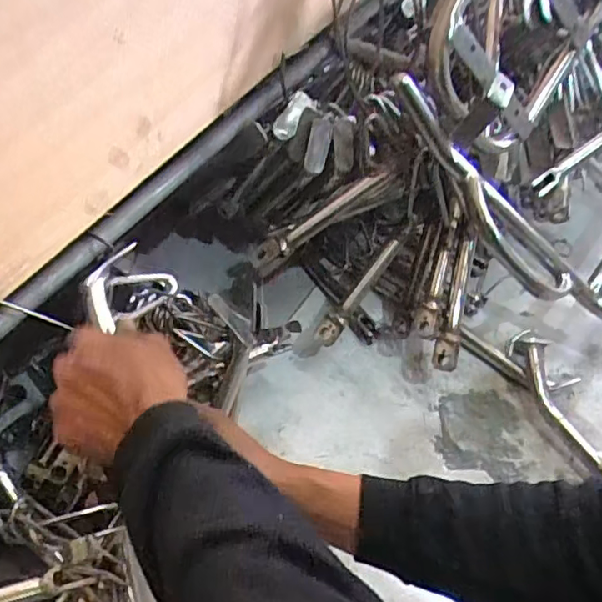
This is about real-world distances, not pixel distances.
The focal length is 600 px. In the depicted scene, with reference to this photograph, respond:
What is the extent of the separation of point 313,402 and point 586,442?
1.093 ft

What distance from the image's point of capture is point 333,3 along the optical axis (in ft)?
2.262

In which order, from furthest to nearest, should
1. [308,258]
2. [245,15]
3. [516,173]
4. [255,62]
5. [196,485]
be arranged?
[308,258], [516,173], [255,62], [245,15], [196,485]

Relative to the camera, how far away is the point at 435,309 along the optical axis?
0.729 metres

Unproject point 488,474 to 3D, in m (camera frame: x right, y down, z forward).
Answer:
(0.224, 0.207, 0.724)

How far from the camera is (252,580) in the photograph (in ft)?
0.916

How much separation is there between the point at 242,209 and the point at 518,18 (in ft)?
1.530

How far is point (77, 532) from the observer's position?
0.554 metres

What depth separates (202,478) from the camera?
343 millimetres

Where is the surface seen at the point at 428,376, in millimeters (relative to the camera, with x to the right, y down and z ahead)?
(171, 101, 806)

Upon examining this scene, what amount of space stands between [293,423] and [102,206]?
378mm

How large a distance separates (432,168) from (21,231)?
1.500ft

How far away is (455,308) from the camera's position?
0.740m

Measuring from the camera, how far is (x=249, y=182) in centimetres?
75.5

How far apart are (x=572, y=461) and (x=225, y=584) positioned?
0.597m

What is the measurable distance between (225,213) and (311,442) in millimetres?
327

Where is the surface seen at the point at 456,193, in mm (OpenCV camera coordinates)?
(193, -133, 749)

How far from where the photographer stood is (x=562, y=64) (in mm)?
755

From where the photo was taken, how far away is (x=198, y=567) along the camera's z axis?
285mm

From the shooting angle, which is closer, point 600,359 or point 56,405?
point 56,405

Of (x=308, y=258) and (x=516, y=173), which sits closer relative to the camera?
(x=516, y=173)

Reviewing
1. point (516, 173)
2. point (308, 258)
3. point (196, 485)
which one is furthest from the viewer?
point (308, 258)

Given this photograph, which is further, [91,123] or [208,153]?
[208,153]
